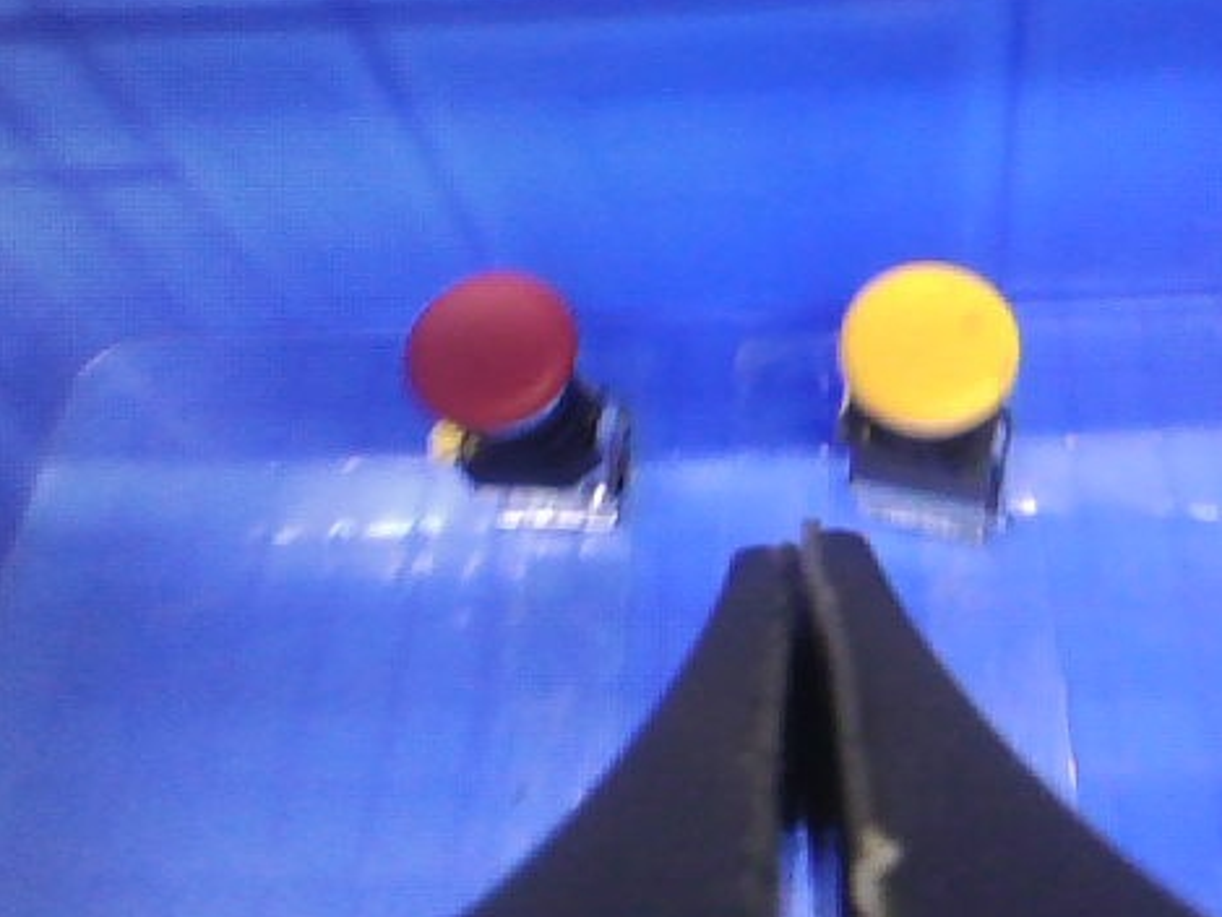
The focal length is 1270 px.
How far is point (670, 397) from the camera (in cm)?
34.5
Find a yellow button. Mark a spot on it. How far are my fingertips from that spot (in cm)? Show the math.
Where the fingertips would meet: pixel (804, 635), depth ~ 11.7 cm
Yellow button: pixel (928, 339), depth ~ 26.3 cm
Ahead = object depth - fingertip depth = 26.3 - 11.7 = 14.6 cm
Right of the fingertips ~ 2.7 cm
Down from the fingertips ~ -2.1 cm
Distance = sqrt(ahead**2 + right**2 + down**2) = sqrt(14.6**2 + 2.7**2 + (-2.1)**2) = 15.0 cm
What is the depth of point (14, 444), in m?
0.342
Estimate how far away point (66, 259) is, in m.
0.333
